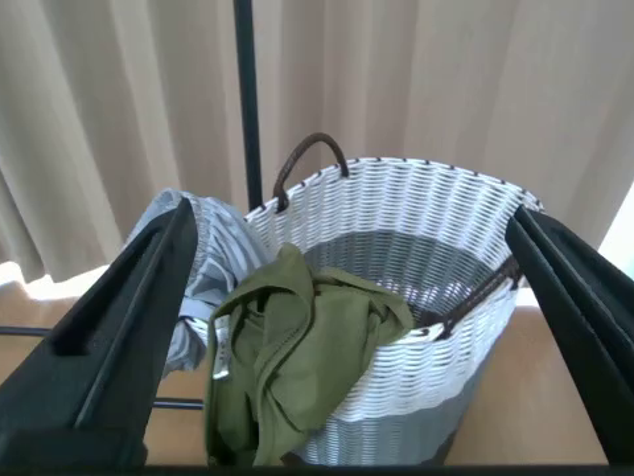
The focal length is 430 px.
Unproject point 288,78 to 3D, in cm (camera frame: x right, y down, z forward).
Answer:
(-5.1, -28.8, 78.7)

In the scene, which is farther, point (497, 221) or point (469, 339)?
point (497, 221)

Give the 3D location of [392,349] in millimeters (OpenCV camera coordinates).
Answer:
(70, 103, 397)

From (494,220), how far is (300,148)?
33.9cm

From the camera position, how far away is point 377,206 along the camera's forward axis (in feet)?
2.46

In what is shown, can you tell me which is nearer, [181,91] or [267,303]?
[267,303]

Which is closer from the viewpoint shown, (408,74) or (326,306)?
(326,306)

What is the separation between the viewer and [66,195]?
3.020 ft

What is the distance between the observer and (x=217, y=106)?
0.81m

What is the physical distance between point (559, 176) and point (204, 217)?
824 mm

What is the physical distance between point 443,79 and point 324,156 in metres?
0.27

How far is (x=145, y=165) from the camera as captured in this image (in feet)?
2.93

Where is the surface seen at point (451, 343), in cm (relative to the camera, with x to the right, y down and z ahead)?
(12.8, 10.0, 40.9)

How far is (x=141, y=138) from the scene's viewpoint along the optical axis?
2.825 ft

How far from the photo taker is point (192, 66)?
76.7 cm

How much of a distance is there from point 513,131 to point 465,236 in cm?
32.6

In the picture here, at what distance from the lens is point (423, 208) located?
73.3 cm

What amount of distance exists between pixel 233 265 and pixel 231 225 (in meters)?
0.04

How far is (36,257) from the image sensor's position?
3.368 feet

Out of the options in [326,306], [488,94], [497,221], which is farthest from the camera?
[488,94]

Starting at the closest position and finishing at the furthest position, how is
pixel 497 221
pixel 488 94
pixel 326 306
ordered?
pixel 326 306, pixel 497 221, pixel 488 94

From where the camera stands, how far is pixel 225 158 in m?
0.88

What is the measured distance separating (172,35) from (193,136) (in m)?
0.19
